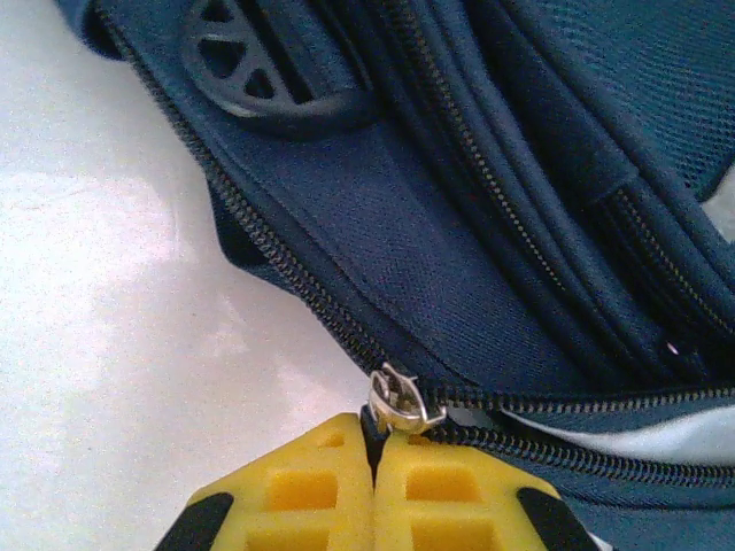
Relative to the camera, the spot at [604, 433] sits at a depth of nine centimetres.
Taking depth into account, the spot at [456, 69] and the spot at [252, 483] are eight centimetres apart.
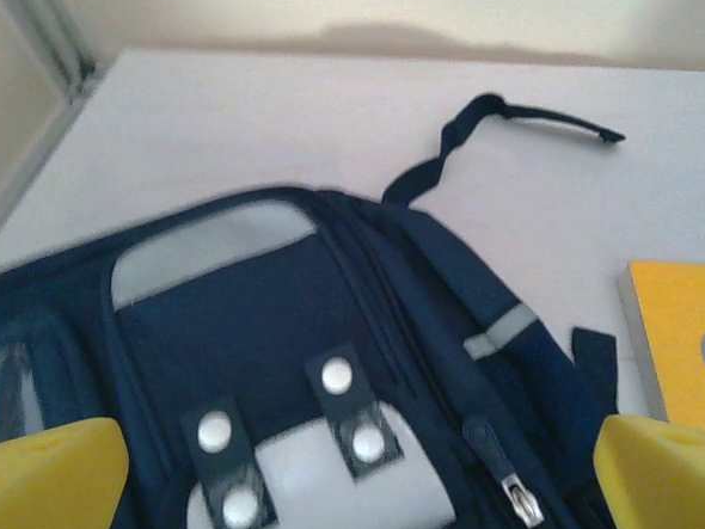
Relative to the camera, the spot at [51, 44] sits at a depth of forty-six centimetres.
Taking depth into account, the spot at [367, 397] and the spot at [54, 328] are fifteen centimetres apart.
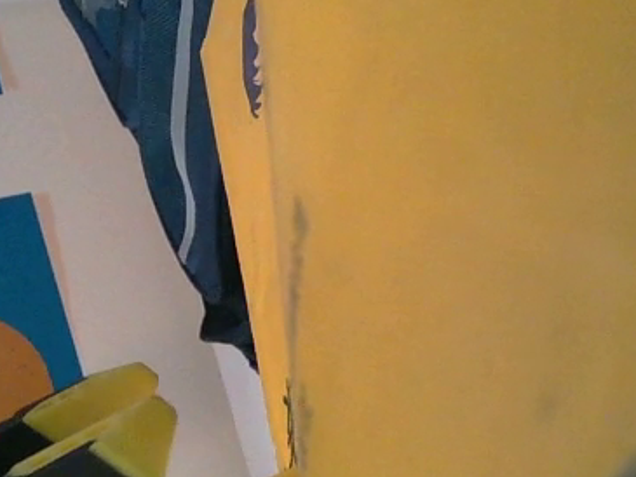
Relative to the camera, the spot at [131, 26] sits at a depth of forty-three centimetres.
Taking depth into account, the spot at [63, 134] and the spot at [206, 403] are thirty-three centimetres apart.
